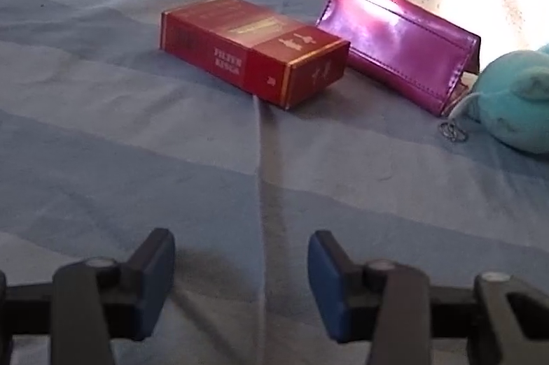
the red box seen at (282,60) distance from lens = 23.9 centimeters
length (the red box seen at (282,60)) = 9.5 centimeters
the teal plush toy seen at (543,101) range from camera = 23.2 centimeters
